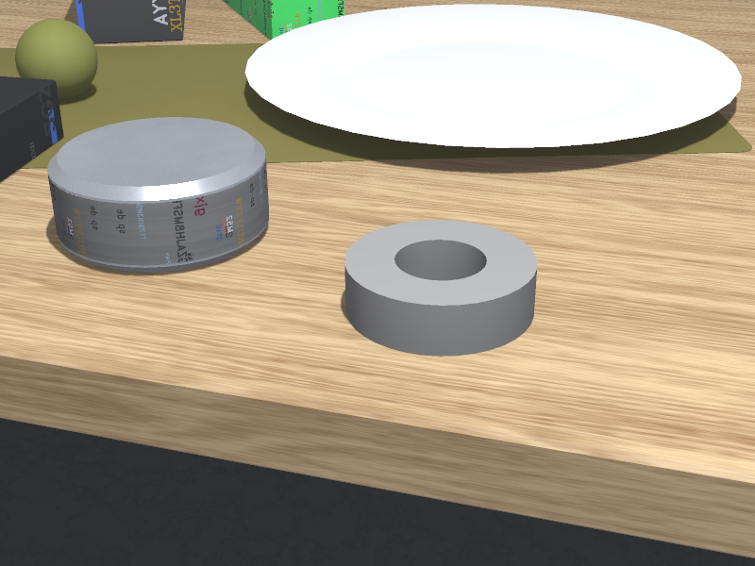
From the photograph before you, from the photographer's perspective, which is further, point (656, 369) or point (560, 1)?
point (560, 1)

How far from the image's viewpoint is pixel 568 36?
680 millimetres

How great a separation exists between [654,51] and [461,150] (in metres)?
0.18

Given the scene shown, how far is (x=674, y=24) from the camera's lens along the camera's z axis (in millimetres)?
739

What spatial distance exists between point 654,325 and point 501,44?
341 mm

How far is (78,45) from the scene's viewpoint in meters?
0.58

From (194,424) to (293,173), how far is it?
0.18 metres

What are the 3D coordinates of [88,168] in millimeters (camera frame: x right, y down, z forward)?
(-109, -43, 420)

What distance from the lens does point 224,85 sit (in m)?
0.62

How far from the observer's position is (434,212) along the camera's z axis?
1.533 ft

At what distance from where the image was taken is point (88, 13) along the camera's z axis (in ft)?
2.28

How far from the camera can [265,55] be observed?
63.0 centimetres

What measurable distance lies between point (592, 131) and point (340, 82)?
157mm

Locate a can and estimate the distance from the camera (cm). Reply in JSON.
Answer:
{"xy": [159, 193], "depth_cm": 40.3}

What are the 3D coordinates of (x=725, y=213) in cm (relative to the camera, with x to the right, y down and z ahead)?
(14.6, -2.9, 46.5)

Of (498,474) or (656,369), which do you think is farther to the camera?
(656,369)

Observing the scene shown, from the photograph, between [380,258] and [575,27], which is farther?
[575,27]

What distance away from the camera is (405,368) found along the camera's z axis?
14.09 inches
